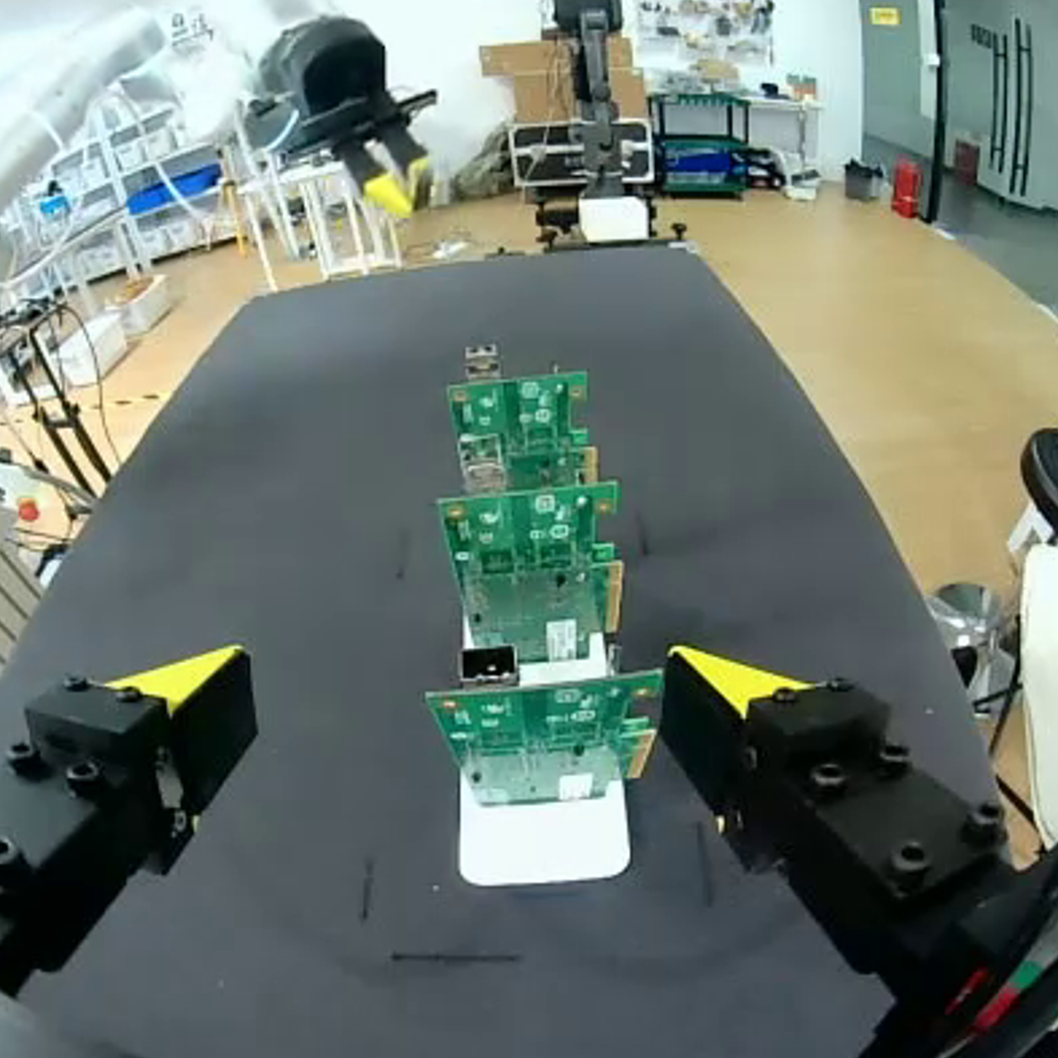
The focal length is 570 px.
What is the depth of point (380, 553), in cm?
38.8
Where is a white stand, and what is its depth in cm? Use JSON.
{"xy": [558, 841], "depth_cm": 21.6}
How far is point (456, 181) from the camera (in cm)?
354.9
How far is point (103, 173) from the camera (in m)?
3.575
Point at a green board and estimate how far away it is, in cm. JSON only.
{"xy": [518, 437], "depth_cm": 27.8}
